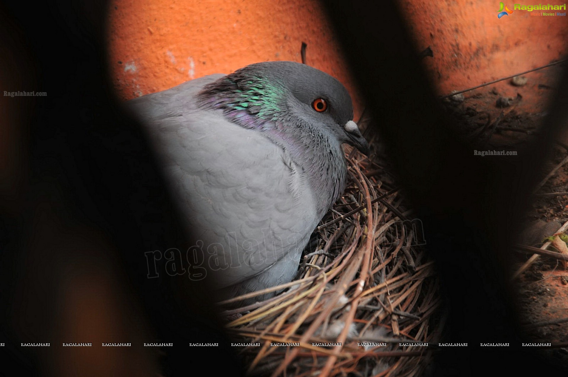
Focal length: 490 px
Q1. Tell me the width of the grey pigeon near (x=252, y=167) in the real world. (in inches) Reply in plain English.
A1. Probably around 4.3 inches.

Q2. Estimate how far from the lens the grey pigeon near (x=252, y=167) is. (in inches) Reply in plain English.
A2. The depth is 10.6 inches.

